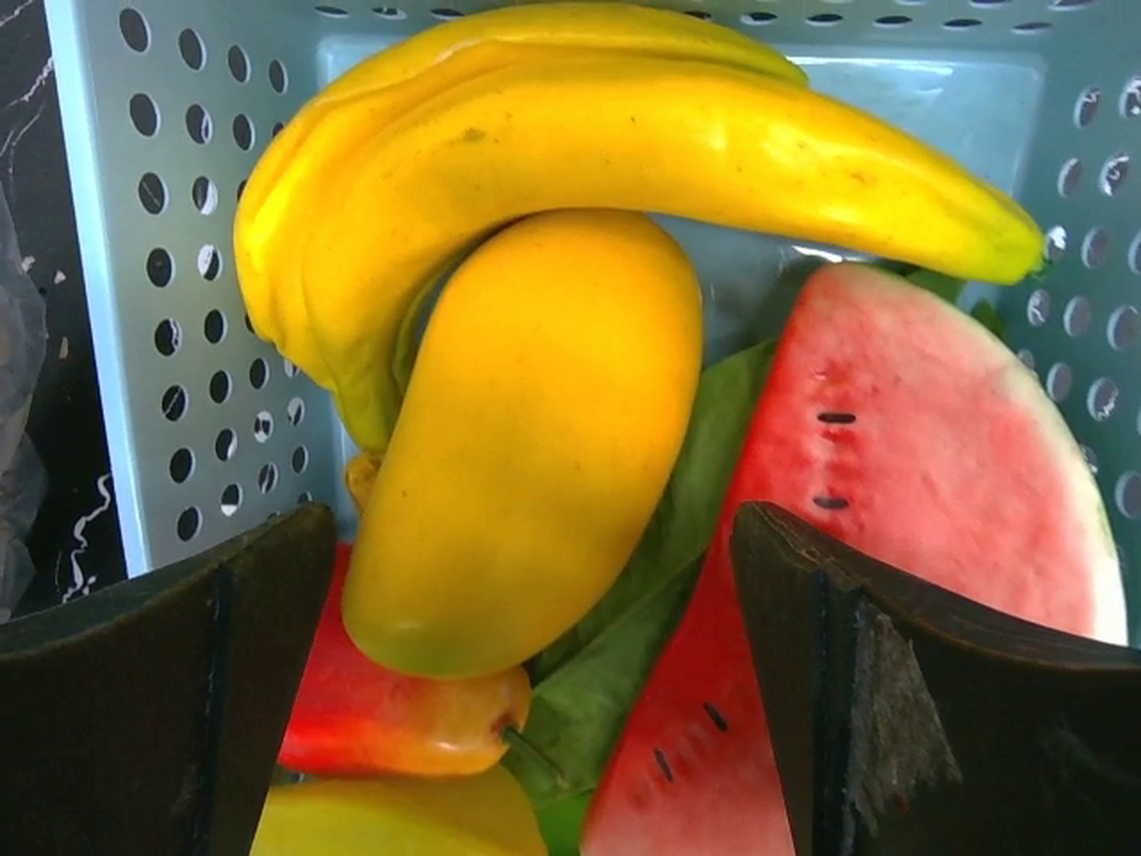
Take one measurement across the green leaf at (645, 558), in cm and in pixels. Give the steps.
Actual size ≈ 12.2 cm
Edges: (528, 790), (752, 348)
Size in the image = √((752 - 528)² + (790 - 348)²) = 496 px
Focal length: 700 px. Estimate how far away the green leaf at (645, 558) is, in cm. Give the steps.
Depth = focal length × actual size / size in the image = 700 × 12.2 / 496 = 17.2 cm
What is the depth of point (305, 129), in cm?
14.1
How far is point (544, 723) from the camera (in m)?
0.174
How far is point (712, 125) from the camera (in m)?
0.125
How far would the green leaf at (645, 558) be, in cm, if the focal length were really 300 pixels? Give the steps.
Depth = focal length × actual size / size in the image = 300 × 12.2 / 496 = 7.4 cm
